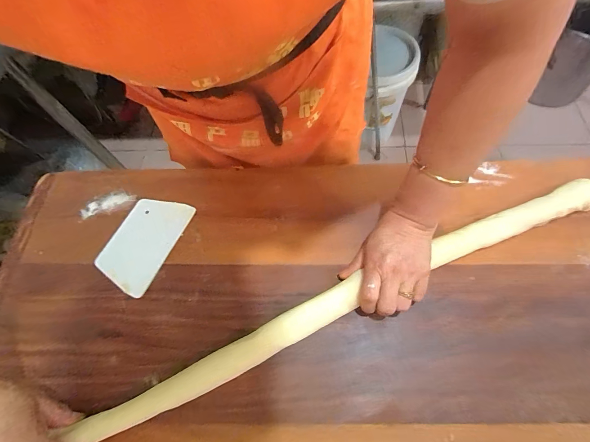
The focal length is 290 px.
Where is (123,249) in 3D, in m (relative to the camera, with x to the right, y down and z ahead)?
(-0.260, 0.044, 0.452)

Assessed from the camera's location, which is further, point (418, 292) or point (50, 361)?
point (50, 361)

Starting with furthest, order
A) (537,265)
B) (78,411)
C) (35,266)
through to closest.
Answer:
(35,266)
(537,265)
(78,411)

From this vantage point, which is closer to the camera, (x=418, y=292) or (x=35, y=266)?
(x=418, y=292)

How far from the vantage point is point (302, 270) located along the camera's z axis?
413mm

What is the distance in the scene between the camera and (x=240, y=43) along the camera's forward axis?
164mm

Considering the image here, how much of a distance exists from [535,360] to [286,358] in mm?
302

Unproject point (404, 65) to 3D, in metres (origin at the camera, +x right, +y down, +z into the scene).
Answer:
(0.388, -0.550, 1.033)

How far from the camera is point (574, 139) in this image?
1.323m

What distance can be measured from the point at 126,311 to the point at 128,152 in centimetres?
117.2

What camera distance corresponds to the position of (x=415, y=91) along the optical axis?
4.597 feet

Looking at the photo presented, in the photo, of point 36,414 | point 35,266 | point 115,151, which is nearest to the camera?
point 36,414

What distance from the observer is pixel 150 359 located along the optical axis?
1.239 ft

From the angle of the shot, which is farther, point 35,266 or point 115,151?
point 115,151

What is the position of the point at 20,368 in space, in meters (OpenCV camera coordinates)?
(-0.351, 0.190, 0.383)

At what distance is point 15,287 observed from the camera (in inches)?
17.21

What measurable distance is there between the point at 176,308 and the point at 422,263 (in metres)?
0.329

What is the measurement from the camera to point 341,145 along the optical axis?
51.9 cm

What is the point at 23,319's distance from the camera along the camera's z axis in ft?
1.358

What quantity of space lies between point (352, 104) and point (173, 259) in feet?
1.237

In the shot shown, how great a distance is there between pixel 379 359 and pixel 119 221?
440 mm

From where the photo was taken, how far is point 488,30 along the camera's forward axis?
0.226 meters

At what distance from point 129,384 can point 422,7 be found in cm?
91.4
